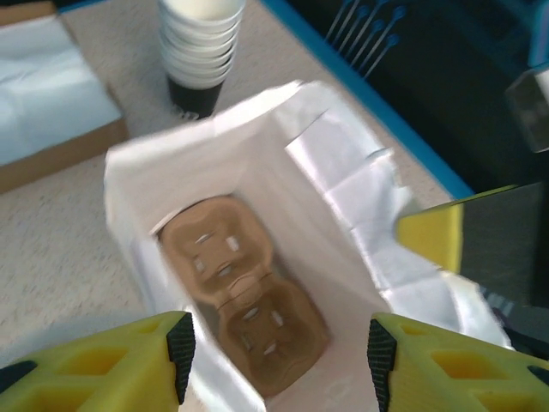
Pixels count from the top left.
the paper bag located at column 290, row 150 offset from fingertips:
0.01 metres to the right, 0.01 metres up and 0.13 metres forward
